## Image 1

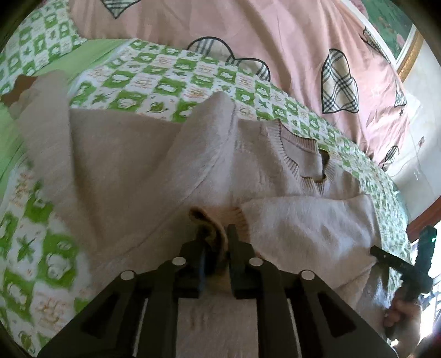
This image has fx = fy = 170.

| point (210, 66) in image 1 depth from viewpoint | 11.3 in |
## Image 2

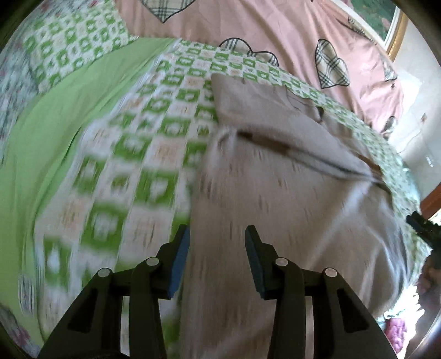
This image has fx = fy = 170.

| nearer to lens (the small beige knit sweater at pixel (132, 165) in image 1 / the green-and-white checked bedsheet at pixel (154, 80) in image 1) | the small beige knit sweater |
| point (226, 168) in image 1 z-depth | 6.8 in |
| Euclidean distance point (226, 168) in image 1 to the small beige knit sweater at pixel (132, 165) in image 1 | 3.6 in |
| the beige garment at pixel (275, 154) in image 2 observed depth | 9.3 in |
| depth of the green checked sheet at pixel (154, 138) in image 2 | 7.7 in |
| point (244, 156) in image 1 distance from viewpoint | 7.9 in |
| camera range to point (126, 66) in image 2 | 11.1 in |
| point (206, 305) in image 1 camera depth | 4.2 in |
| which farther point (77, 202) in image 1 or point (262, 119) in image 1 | point (262, 119) in image 1 |
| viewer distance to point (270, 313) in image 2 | 4.4 in |
